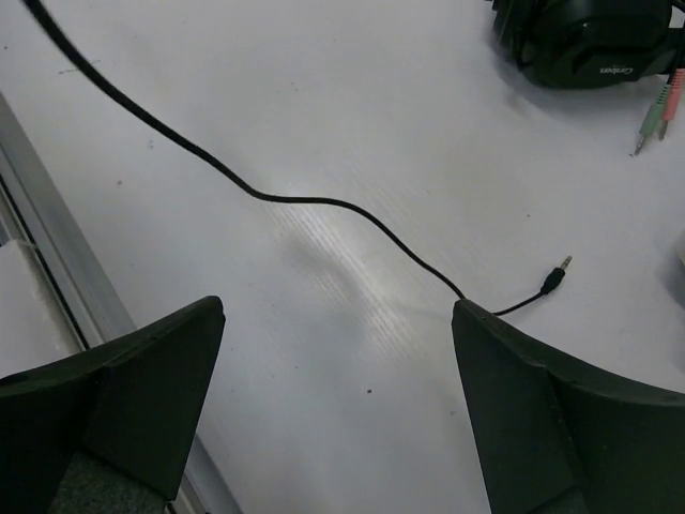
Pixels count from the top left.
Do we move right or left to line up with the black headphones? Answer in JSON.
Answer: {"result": "right"}
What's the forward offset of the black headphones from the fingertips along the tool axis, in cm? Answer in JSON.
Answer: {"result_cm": 20.0}
